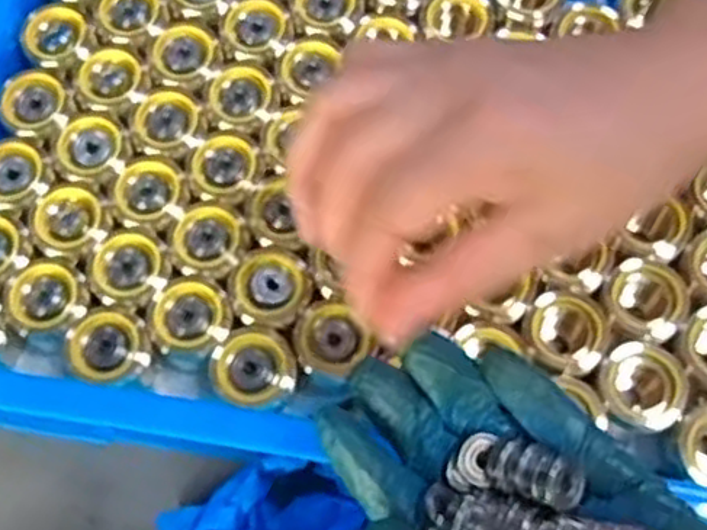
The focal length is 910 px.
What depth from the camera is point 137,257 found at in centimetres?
35.1

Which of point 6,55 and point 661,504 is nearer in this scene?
point 661,504

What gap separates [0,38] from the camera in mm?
387

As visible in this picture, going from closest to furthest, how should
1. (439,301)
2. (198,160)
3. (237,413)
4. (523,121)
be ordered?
(523,121) < (439,301) < (237,413) < (198,160)

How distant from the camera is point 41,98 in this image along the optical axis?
37.4 centimetres

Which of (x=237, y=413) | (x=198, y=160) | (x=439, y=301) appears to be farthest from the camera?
(x=198, y=160)

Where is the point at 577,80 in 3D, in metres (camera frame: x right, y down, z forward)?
(0.062, -0.051, 0.248)

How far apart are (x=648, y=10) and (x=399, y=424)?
23.0cm

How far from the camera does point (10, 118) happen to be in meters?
0.37

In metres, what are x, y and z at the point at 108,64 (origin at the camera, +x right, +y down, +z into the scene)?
(-0.102, -0.084, 0.376)

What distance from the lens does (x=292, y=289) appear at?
0.35 meters

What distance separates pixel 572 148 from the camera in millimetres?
244

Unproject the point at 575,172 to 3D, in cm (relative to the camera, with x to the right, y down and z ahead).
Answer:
(6.1, -2.5, 24.7)

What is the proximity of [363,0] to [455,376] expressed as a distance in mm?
189

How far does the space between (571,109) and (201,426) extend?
16.3cm

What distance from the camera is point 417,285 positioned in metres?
0.26

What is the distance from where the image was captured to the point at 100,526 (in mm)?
409

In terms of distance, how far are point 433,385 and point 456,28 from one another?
18.2 centimetres

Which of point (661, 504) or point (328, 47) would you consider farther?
point (328, 47)

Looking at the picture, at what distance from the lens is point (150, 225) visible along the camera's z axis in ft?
1.17

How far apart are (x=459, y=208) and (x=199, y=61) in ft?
0.60

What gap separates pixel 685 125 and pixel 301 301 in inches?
6.10
